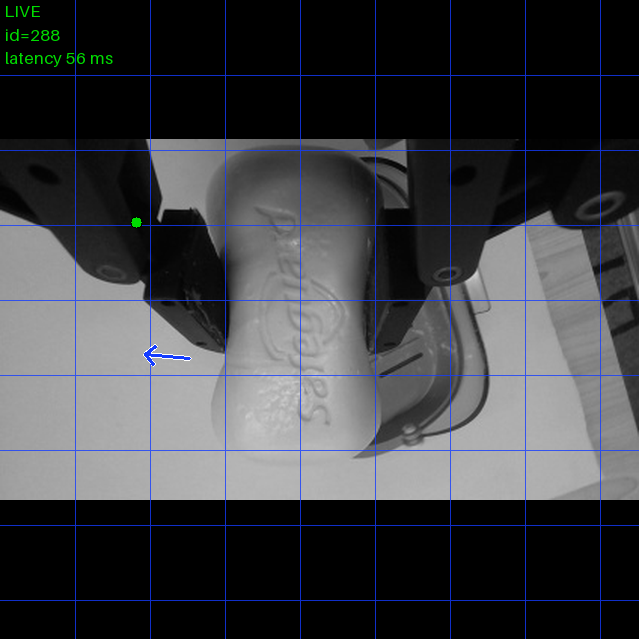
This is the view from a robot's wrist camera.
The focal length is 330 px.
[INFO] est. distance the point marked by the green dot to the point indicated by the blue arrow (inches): 5.5
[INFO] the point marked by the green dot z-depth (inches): 2.7
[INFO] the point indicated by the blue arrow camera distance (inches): 7.3
